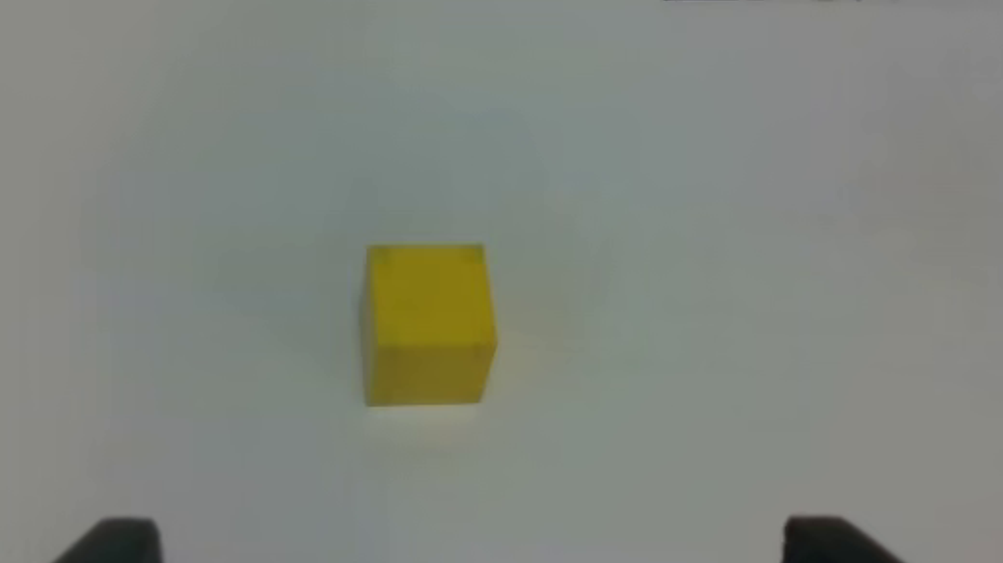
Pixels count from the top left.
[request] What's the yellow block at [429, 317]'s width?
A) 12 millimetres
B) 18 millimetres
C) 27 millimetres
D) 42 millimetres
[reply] D
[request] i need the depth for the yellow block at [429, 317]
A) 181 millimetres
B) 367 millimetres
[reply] B
